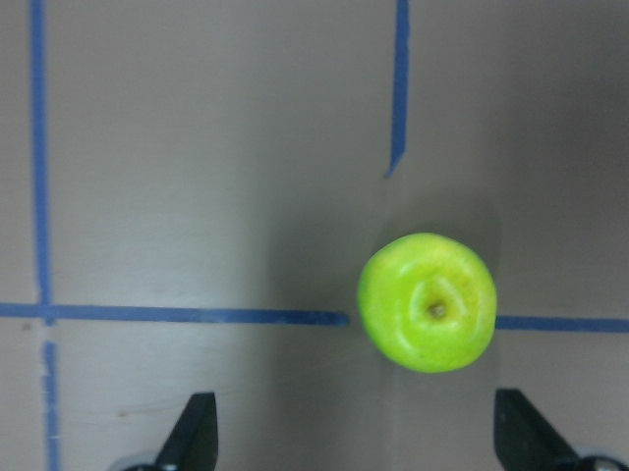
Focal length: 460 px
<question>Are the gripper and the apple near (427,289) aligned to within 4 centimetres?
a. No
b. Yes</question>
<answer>a</answer>
